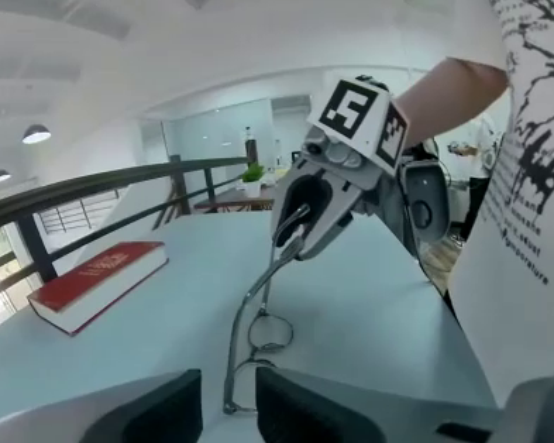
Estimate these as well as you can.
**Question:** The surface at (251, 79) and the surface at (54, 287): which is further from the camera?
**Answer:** The surface at (251, 79)

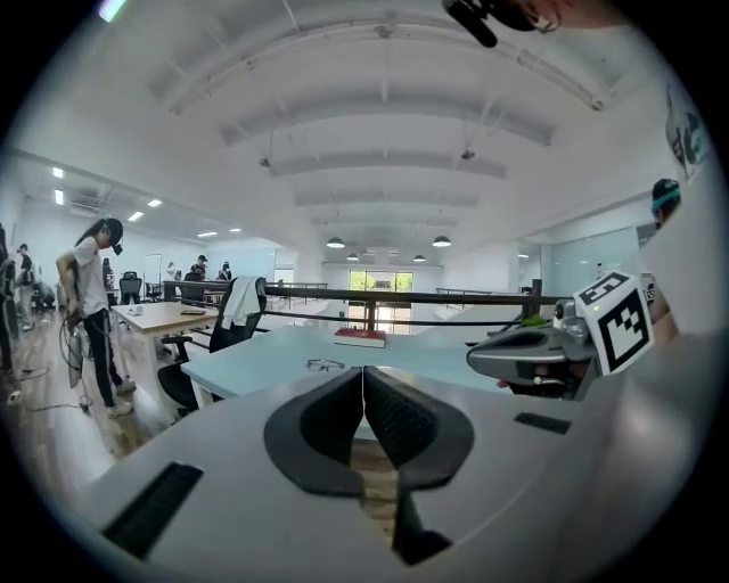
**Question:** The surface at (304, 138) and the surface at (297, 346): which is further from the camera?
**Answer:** The surface at (304, 138)

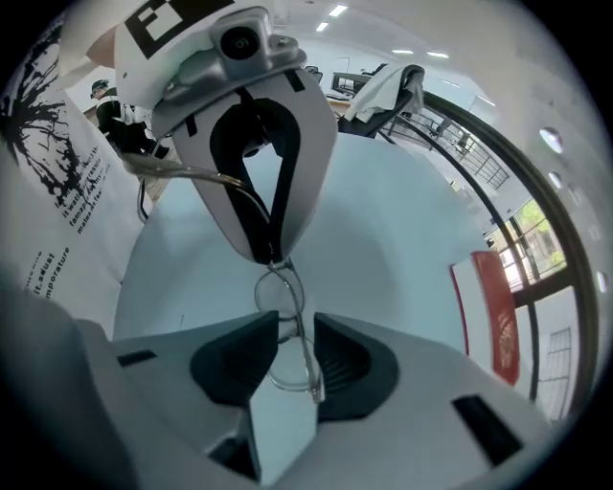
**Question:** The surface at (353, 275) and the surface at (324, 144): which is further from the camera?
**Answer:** The surface at (353, 275)

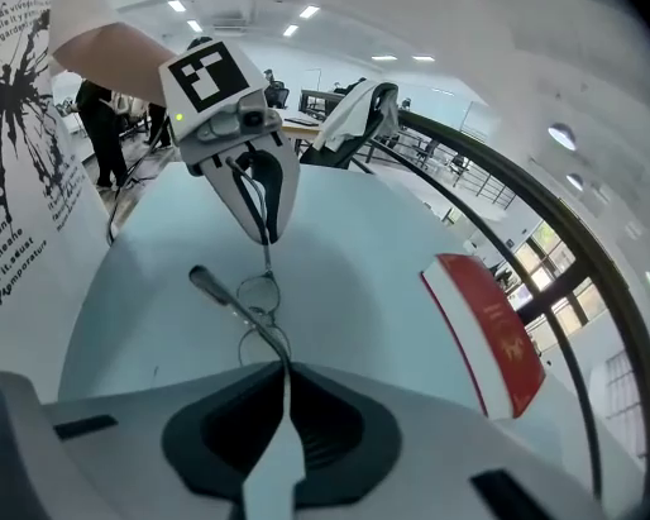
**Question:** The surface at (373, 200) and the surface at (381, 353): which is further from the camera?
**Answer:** The surface at (373, 200)

